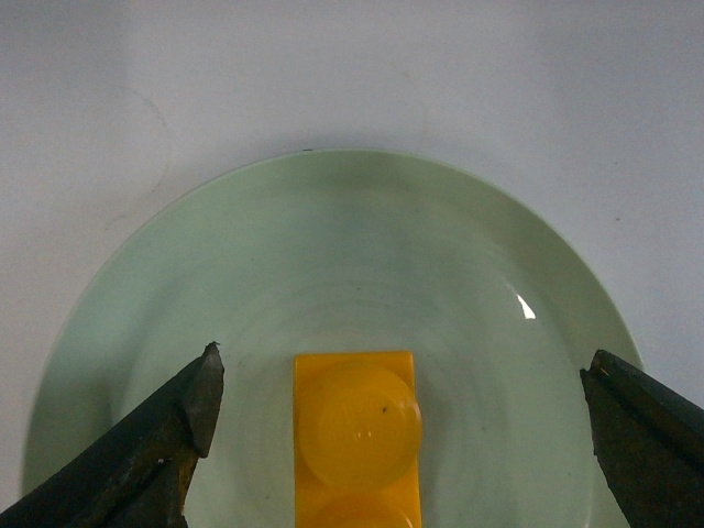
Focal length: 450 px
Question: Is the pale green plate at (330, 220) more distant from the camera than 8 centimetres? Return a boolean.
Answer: True

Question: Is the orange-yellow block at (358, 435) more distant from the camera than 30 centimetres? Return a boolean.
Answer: False

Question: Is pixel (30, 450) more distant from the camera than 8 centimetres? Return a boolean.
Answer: True

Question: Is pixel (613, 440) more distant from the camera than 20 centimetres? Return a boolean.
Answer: False

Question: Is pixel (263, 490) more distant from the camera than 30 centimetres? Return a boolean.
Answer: False

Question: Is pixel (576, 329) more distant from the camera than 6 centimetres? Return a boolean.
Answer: True

